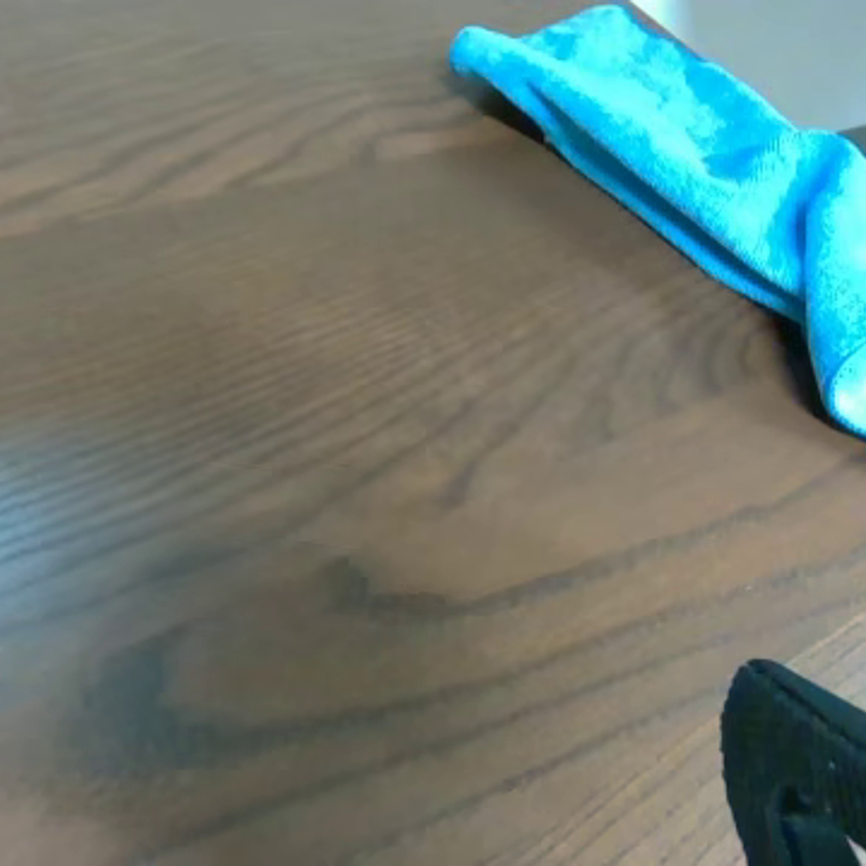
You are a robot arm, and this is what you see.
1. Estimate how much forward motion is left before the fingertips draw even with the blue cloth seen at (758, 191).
31.2 centimeters
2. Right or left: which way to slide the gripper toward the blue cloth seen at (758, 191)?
right
